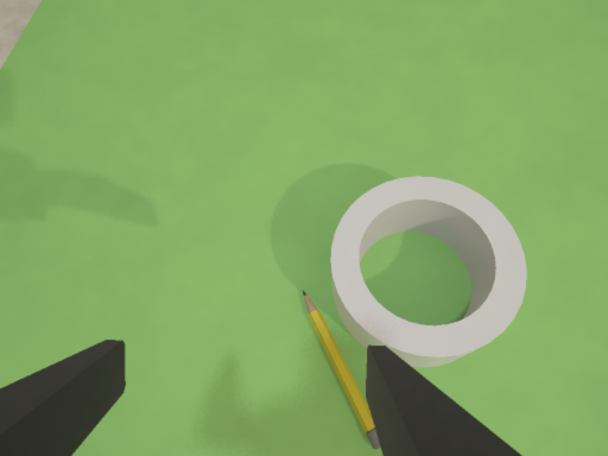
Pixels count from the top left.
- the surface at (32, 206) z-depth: 33 centimetres.
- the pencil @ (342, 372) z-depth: 26 centimetres.
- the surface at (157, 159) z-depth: 34 centimetres.
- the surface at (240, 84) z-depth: 37 centimetres.
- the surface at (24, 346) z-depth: 29 centimetres.
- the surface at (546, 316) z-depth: 27 centimetres.
